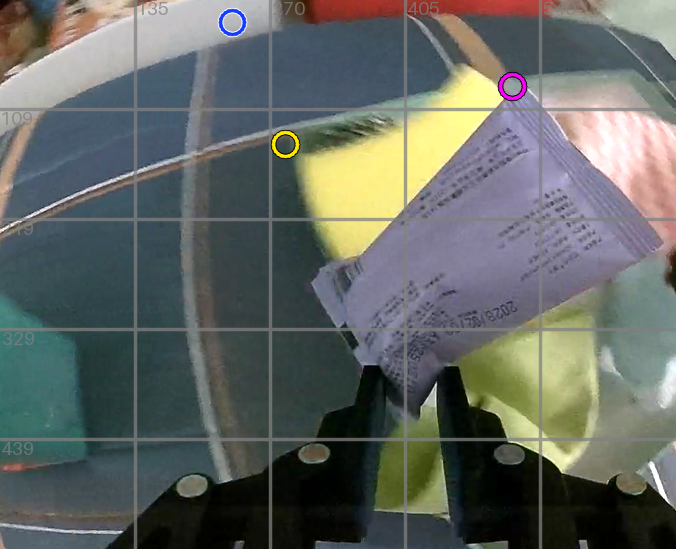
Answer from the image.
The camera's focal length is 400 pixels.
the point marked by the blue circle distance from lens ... 35.0 cm.
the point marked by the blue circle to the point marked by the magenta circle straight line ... 29.2 cm.
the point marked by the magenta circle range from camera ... 23.7 cm.
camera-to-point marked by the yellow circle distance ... 25.7 cm.
